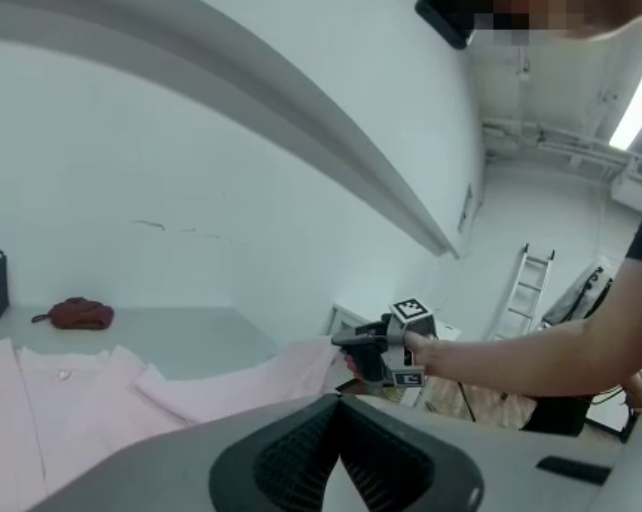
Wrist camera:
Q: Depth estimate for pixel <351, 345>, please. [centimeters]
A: 37.0 centimeters
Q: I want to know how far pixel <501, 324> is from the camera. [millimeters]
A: 2320 millimeters
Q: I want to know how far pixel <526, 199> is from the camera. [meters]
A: 2.399 meters
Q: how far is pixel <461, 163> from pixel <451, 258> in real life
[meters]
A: 1.388 meters
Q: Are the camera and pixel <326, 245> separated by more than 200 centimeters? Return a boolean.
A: false
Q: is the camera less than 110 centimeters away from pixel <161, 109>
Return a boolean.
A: true
